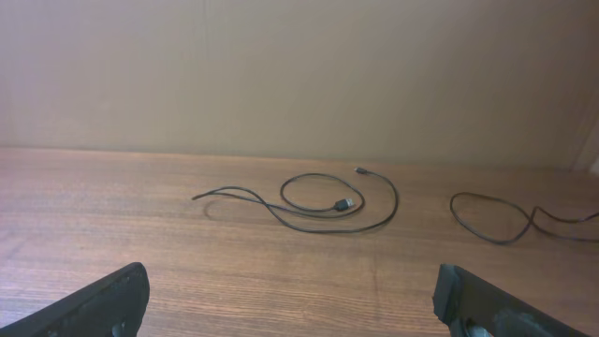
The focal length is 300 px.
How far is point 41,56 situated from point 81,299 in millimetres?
743

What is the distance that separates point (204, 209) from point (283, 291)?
20.1cm

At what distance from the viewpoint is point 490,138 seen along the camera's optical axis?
1.954ft

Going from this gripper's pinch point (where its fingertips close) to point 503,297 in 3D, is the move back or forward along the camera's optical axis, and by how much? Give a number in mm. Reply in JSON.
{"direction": "back", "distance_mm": 24}

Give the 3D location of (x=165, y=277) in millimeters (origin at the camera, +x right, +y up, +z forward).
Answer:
(-147, -123, 337)

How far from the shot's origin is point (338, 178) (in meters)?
0.56

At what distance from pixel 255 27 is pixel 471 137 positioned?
0.46m

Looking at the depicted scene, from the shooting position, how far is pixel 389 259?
0.37 meters

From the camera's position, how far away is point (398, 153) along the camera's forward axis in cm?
62.6

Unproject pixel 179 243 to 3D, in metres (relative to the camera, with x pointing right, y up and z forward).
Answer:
(-0.151, -0.098, 0.389)

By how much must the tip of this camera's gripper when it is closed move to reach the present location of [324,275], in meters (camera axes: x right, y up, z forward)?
(0.031, -0.087, 0.248)

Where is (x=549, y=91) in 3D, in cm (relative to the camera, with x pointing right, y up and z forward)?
(46.3, 13.9, 54.9)

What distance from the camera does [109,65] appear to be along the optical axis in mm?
593

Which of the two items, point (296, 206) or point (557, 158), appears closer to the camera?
point (296, 206)

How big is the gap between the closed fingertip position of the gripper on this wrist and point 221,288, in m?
0.26

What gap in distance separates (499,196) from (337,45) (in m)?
0.38

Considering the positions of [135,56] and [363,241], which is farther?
[135,56]

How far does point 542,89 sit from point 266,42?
51.1 cm

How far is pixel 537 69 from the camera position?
0.54 metres

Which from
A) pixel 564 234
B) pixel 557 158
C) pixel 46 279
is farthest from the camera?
pixel 557 158

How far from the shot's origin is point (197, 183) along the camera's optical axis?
0.53 metres

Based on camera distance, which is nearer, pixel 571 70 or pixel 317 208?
pixel 317 208

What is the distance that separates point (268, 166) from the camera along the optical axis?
1.987 ft

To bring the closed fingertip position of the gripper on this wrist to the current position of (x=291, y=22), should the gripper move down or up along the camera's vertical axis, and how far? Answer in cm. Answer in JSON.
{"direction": "up", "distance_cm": 29.0}

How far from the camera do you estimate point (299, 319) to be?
0.29 meters

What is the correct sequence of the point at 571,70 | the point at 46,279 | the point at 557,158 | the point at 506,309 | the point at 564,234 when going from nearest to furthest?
the point at 506,309
the point at 46,279
the point at 564,234
the point at 571,70
the point at 557,158

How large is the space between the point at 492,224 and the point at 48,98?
33.98 inches
